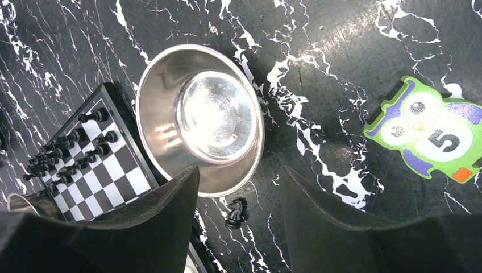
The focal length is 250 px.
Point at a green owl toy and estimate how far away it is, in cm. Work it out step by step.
Pixel: (427, 126)
Edges: (412, 170), (442, 98)
Size in the image = sqrt((442 - 412)^2 + (170 - 98)^2) = 78 px
Real size ≈ 5.0 cm
Distance = focal length * real size / size in the image = 250 * 5.0 / 78 = 16.0 cm
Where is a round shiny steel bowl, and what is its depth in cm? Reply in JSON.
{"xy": [201, 125], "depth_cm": 26.2}
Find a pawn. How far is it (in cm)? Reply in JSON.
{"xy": [109, 139], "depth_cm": 30.2}
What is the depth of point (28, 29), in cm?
36.1
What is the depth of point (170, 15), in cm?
24.5
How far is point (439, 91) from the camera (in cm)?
16.6
